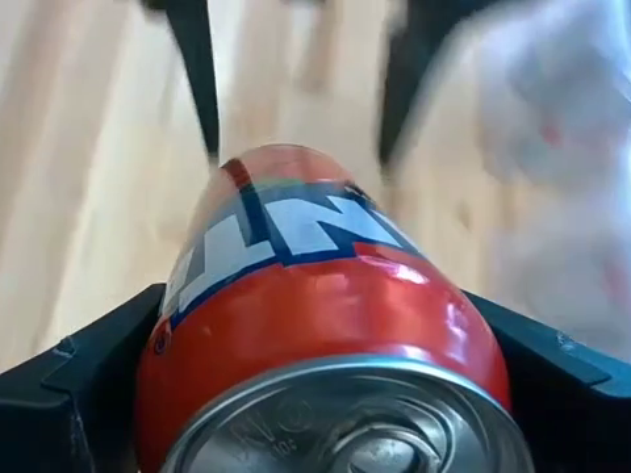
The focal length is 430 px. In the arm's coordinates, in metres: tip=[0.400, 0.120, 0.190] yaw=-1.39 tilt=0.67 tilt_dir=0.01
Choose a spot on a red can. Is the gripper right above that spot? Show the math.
Red can: at (325, 327)
Spot straight below the gripper: (309, 308)
Offset right in the image ≈ -0.009 m, after correcting for the viewing angle (in raw pixels, the point is right of the landing spot)
Offset up in the image ≈ -0.009 m
Image right, in the arm's axes = (cos(yaw), sin(yaw)) = (cos(-1.39), sin(-1.39)) = (0.180, -0.984)
Image up, in the arm's axes = (-sin(yaw), cos(yaw)) = (0.984, 0.180)
Move = offset right × image right + offset up × image up = -0.009 × (0.180, -0.984) + (-0.009) × (0.984, 0.180) = (-0.010, 0.007) m
Goal = tip + move = (0.400, 0.120) + (-0.010, 0.007) = (0.390, 0.127) m
Distance to move = √((-0.010)² + 0.007²) = 0.012 m
Lined up (within 0.02 m)? 0.012 < 0.02, so yes
